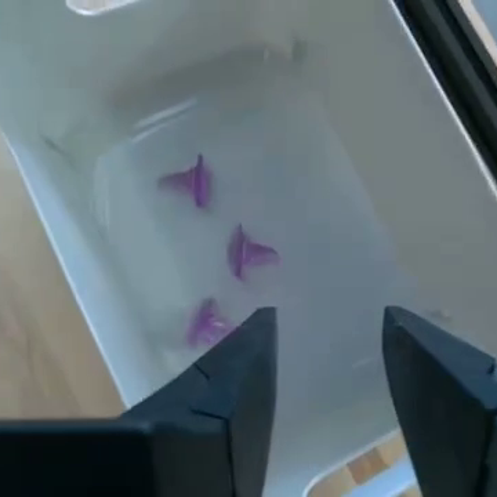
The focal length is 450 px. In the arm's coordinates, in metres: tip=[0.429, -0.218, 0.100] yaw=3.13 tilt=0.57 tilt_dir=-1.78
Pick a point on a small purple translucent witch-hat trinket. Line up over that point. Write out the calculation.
Small purple translucent witch-hat trinket: at (189, 181)
Where the gripper would land: (287, 333)
Gap right in the picture ≈ -0.048 m
Gap up in the picture ≈ 0.069 m
Picture right, in the arm's axes = (cos(yaw), sin(yaw)) = (cos(3.13), sin(3.13)) = (-1.000, 0.012)
Picture up, in the arm's axes = (-sin(yaw), cos(yaw)) = (-0.012, -1.000)
Move = gap right × picture right + gap up × picture up = -0.048 × (-1.000, 0.012) + 0.069 × (-0.012, -1.000) = (0.047, -0.070) m
New position = tip + move = (0.429, -0.218) + (0.047, -0.070) = (0.476, -0.288) m
Length of the move = √(0.047² + (-0.070)²) = 0.084 m
Lined up before the move (within 0.02 m)? 0.084 ≥ 0.02, so no
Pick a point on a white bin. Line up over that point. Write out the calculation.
White bin: at (283, 87)
Where the gripper would land: (287, 333)
Gap right in the picture ≈ -0.004 m
Gap up in the picture ≈ 0.121 m
Picture right, in the arm's axes = (cos(yaw), sin(yaw)) = (cos(3.13), sin(3.13)) = (-1.000, 0.012)
Picture up, in the arm's axes = (-sin(yaw), cos(yaw)) = (-0.012, -1.000)
Move = gap right × picture right + gap up × picture up = -0.004 × (-1.000, 0.012) + 0.121 × (-0.012, -1.000) = (0.003, -0.121) m
New position = tip + move = (0.429, -0.218) + (0.003, -0.121) = (0.432, -0.339) m
Length of the move = √(0.003² + (-0.121)²) = 0.121 m
Lined up before the move (within 0.02 m)? 0.121 ≥ 0.02, so no
